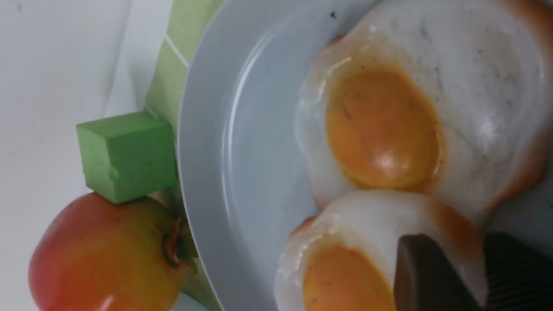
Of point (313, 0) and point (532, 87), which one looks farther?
point (313, 0)

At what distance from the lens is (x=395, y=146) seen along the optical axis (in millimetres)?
120

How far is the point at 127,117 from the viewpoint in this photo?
240mm

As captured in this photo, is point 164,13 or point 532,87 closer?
point 532,87

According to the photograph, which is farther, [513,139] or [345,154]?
[345,154]

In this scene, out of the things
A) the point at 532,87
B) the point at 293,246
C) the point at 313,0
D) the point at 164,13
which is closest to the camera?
the point at 532,87

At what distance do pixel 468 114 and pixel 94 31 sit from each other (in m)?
0.199

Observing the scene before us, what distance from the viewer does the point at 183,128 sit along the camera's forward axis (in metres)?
0.188

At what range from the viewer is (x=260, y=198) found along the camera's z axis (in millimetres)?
188

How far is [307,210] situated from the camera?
169 millimetres

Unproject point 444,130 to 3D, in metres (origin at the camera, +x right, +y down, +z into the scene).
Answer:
(0.043, -0.006, 0.113)

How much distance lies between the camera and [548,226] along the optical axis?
0.351 ft

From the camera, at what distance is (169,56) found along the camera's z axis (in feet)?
0.695

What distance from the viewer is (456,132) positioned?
0.362ft

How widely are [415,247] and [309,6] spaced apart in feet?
0.254

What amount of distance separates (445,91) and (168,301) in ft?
0.615

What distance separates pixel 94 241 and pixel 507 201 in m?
0.179

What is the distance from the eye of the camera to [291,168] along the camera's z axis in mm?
167

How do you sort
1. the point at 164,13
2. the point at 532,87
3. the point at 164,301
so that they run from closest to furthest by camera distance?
the point at 532,87 < the point at 164,13 < the point at 164,301

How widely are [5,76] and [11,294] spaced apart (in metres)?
0.327

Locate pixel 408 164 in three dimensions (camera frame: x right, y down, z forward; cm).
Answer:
(3.6, 0.3, 12.0)

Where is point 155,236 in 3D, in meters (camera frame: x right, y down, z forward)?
(-0.063, 0.042, 0.229)
